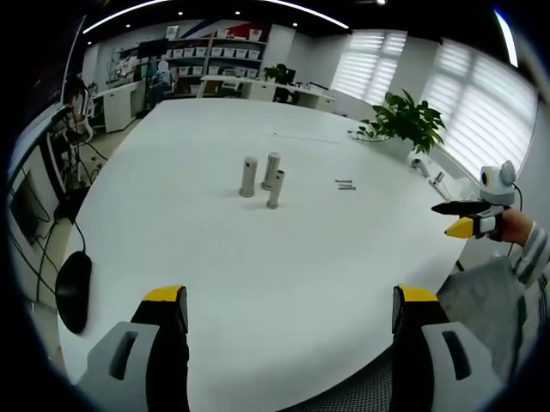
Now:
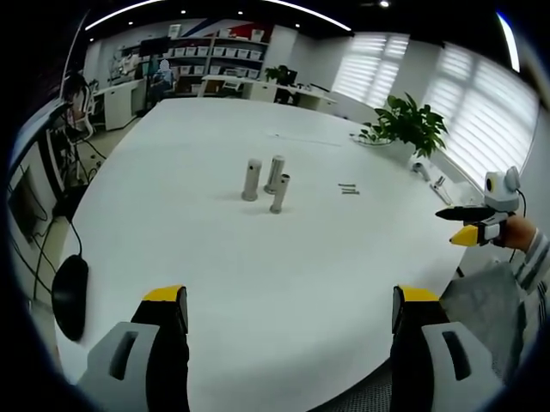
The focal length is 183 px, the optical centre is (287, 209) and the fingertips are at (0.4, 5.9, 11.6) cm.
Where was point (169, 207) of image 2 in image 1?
[169, 205]
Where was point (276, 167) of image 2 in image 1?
[271, 164]
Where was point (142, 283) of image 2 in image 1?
[142, 281]
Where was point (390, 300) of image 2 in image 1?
[389, 299]
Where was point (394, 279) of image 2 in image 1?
[391, 275]
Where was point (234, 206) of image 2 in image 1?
[231, 203]
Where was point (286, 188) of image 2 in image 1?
[281, 184]
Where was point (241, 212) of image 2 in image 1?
[239, 208]
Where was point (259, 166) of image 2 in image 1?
[256, 163]
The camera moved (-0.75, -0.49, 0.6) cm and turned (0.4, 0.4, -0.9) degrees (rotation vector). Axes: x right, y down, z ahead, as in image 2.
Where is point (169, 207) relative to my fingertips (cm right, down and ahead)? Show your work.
Same point in image 1: (169, 205)
Lens distortion: too large to triangulate
Estimated depth ≈ 22.6 cm
Right of the camera ≈ -17.1 cm
Down from the camera ≈ -0.3 cm
From the fingertips = (right, down, depth) - fingertips = (-17.1, -0.3, 22.6) - (0.4, 5.9, 11.6) = (-17.5, -6.2, 11.0) cm
Would the fingertips close on that exact spot? no
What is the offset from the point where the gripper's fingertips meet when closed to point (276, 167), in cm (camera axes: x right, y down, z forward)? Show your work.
Same point in image 1: (271, 164)
Lens distortion: small
Corrected for the turn = (271, 164) rotated by (-0.4, -0.4, 0.9) degrees = (270, 165)
Shift in x = 270 - 276 = -6 px, too small to triangulate
Estimated depth ≈ 28.1 cm
Right of the camera = (x - centre x) × depth / focal length = (276 - 287) × 28.1 / 183 = -1.7 cm
Down from the camera = (y - centre y) × depth / focal length = (167 - 209) × 28.1 / 183 = -6.4 cm
From the fingertips = (right, down, depth) - fingertips = (-1.7, -6.4, 28.1) - (0.4, 5.9, 11.6) = (-2.1, -12.3, 16.5) cm
Would the fingertips close on that exact spot? no
